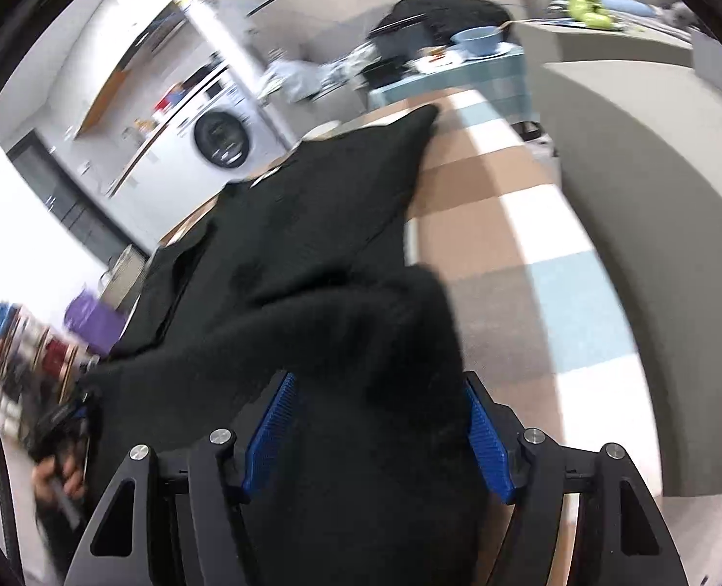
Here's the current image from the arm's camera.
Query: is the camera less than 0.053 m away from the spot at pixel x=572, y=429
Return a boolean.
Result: false
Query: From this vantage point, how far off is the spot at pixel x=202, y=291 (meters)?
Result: 0.306
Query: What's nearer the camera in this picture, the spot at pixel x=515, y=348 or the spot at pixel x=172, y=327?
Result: spot at pixel x=515, y=348
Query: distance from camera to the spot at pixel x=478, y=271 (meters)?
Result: 0.167
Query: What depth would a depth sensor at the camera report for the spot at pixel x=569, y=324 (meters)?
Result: 0.121
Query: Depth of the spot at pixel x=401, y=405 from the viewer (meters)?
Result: 0.128
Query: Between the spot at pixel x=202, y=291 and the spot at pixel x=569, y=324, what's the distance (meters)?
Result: 0.341
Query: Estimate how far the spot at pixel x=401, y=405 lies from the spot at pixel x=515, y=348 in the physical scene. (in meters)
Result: 0.062
